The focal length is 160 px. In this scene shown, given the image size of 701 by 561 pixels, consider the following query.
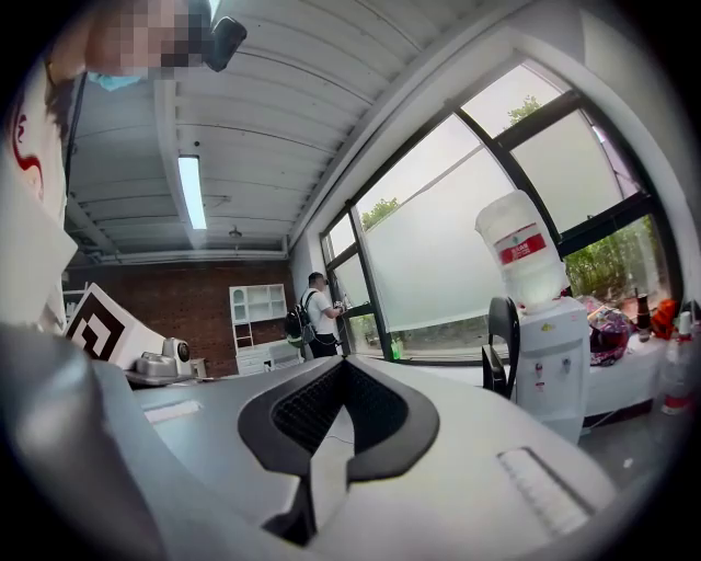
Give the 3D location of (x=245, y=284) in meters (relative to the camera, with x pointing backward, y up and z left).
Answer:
(-2.803, -0.152, 1.898)

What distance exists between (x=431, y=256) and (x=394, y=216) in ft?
1.93

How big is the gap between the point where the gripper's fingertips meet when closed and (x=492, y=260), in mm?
1347

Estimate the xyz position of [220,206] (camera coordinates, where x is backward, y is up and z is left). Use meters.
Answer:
(-1.886, 0.974, 1.779)

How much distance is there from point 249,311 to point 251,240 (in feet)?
4.46

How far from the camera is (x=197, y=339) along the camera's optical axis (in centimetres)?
209.9

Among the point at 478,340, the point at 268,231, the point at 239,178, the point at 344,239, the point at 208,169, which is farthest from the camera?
the point at 268,231

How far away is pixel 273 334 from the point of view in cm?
274.7

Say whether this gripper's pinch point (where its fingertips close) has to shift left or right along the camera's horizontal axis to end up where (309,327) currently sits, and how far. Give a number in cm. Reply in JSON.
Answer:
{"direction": "left", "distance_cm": 41.3}

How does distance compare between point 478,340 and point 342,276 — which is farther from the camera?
point 342,276

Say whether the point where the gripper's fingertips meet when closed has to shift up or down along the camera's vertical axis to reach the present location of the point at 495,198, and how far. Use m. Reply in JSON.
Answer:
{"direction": "up", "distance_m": 0.601}

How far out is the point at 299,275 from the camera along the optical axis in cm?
300.6

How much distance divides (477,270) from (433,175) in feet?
2.95

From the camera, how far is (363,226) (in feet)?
6.82

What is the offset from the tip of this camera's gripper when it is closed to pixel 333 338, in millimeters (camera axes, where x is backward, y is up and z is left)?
(-1727, -657, 160)

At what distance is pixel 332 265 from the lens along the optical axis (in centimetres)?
258.3

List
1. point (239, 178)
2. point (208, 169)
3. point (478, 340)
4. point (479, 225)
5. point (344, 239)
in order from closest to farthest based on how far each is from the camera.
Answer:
point (479, 225) → point (478, 340) → point (208, 169) → point (239, 178) → point (344, 239)

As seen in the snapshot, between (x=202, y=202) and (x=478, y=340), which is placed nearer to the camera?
(x=478, y=340)

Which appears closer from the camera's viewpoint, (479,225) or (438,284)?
(479,225)

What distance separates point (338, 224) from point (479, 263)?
6.624 ft

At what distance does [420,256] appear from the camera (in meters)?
1.45

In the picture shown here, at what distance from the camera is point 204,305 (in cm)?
231.0

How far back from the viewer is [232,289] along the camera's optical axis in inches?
97.53

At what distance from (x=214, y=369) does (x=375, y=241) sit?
321.4 cm

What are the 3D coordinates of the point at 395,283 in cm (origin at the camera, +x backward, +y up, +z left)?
(-170.2, -7.4, -50.3)

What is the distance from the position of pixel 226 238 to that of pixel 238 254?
40.1 centimetres

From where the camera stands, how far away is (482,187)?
943 mm
